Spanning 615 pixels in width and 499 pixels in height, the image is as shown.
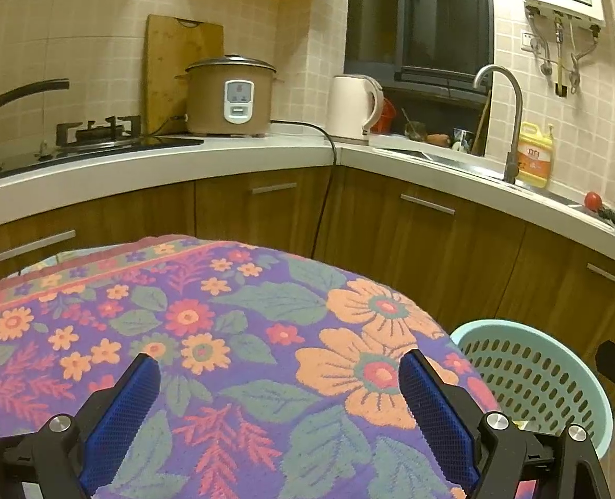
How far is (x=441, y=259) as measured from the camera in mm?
755

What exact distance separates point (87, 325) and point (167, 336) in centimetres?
8.1

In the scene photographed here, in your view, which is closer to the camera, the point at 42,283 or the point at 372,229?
the point at 42,283

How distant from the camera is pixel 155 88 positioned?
86.3cm

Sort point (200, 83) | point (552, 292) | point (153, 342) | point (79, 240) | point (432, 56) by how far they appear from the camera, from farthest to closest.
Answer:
point (432, 56) → point (200, 83) → point (552, 292) → point (79, 240) → point (153, 342)

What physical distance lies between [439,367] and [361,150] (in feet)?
2.21

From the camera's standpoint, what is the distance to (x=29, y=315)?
0.22 metres

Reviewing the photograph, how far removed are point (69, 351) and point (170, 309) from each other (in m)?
0.10

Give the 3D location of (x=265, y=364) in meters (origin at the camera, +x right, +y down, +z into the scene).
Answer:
(-0.030, 0.085, 0.226)

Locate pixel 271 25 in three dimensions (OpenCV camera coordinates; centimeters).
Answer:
(-13.7, -100.7, 117.6)

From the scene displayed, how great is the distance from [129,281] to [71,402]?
0.546 feet

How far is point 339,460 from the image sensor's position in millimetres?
158

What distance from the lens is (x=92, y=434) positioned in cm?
5.7

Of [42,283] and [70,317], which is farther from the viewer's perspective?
[42,283]

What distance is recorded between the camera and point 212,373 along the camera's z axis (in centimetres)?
21.1

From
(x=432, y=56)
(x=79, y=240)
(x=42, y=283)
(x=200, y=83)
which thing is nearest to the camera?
(x=42, y=283)

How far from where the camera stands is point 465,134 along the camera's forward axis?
113.2cm

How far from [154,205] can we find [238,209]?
192 mm

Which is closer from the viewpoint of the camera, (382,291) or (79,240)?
(382,291)

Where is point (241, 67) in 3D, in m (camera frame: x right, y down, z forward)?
(-0.167, -0.502, 0.764)

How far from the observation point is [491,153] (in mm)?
1073

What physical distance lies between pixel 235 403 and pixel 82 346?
5.55 inches

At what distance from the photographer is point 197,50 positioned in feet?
3.08
